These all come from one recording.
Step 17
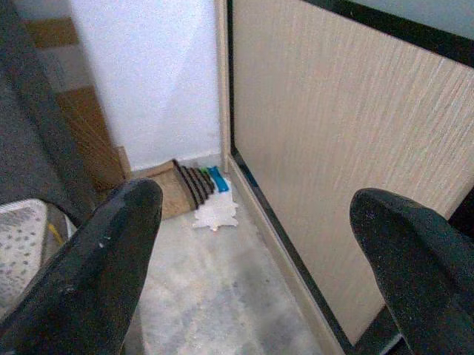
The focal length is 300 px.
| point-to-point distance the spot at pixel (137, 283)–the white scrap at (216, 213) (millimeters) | 963 |
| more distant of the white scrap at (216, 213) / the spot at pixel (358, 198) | white scrap at (216, 213) |
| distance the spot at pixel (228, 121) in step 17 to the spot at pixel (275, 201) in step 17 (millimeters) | 358 |
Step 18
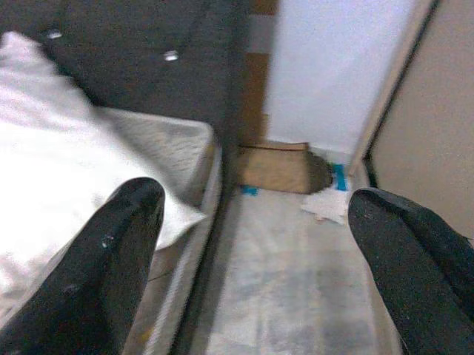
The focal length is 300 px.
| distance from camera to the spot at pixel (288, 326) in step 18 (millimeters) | 794 |
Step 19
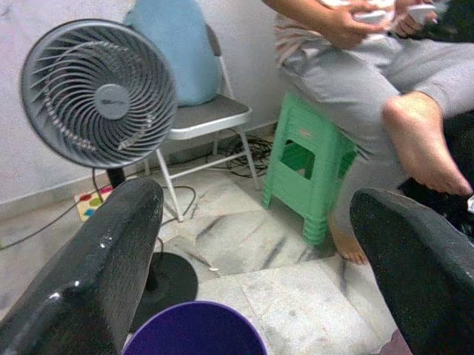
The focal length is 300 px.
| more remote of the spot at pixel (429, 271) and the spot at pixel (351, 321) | spot at pixel (351, 321) |
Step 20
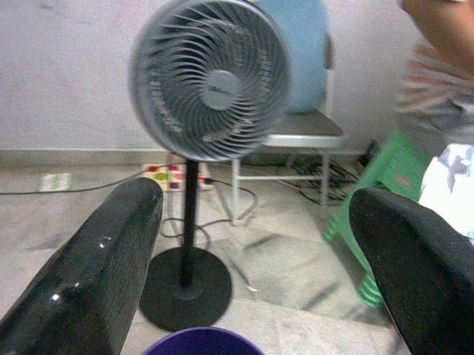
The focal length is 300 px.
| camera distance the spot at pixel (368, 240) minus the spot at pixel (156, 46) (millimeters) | -337 |
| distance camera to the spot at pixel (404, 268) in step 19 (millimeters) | 74 |
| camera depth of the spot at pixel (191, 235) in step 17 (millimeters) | 983 |
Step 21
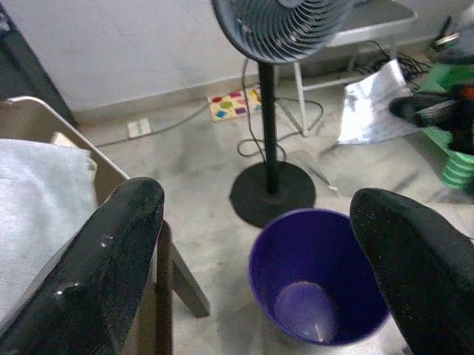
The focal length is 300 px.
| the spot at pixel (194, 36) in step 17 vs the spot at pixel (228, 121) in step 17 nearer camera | spot at pixel (194, 36) in step 17 |
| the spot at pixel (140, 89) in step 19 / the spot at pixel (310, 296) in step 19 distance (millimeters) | 785 |
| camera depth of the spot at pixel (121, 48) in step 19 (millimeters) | 537 |
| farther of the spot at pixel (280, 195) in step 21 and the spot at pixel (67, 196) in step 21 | spot at pixel (280, 195) in step 21 |
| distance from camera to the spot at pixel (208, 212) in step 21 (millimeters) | 1015 |
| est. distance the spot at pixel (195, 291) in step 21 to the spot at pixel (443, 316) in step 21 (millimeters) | 683 |
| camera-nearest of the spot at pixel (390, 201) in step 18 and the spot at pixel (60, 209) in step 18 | spot at pixel (390, 201) in step 18 |
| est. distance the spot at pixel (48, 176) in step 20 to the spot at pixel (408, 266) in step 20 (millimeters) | 1385 |
